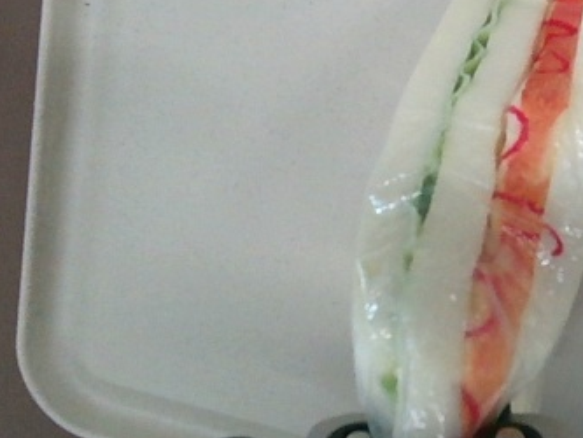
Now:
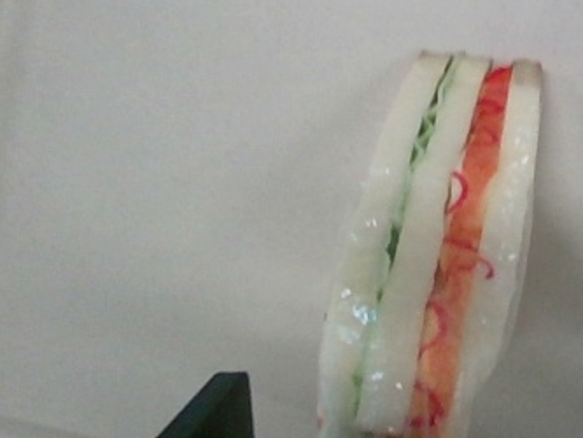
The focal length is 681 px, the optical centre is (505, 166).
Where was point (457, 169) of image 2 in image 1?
moved
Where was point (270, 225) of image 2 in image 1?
[375, 178]
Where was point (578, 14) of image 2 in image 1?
out of view
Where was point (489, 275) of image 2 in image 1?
moved
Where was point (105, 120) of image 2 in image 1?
[200, 71]
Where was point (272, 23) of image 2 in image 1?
out of view
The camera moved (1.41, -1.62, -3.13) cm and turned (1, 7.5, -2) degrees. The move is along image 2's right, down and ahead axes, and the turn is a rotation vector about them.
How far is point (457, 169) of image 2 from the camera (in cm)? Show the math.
In image 1: it moved, so can't triangulate
Estimated depth: about 20.2 cm
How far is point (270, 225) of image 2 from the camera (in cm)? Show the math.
In image 1: (375, 178)
Lens distortion: small
Corrected for the turn = (375, 178) rotated by (-1, -7.5, 2) degrees = (279, 184)
Parallax in y = 184 - 225 = -41 px
Pixels from centre = 184 - 166 = 18 px
Depth = (focal length * move down - pixels from centre * move ahead) / parallax = (681 * (-1.62) - 18 * (-3.13)) / (-41) = (-1103.22 - (-56.34)) / (-41) = -1046.88 / (-41) = 25.5 cm
